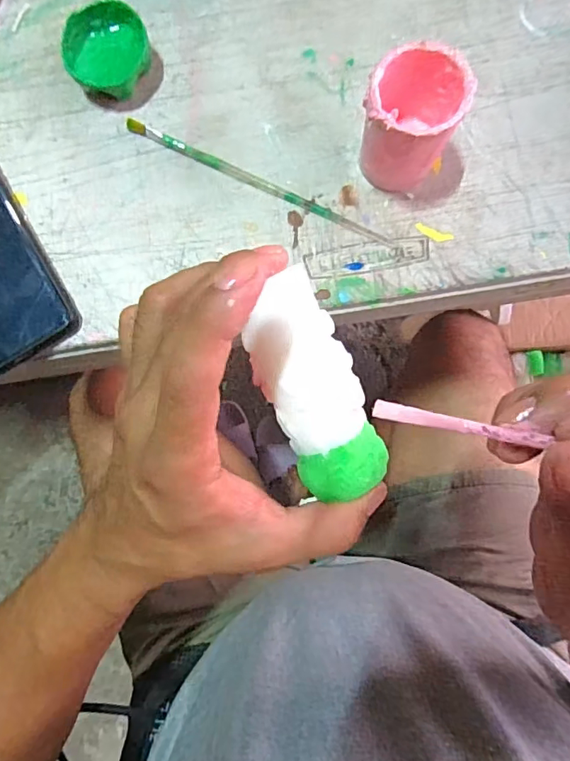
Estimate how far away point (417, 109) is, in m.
0.254
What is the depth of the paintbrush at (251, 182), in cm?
31.3
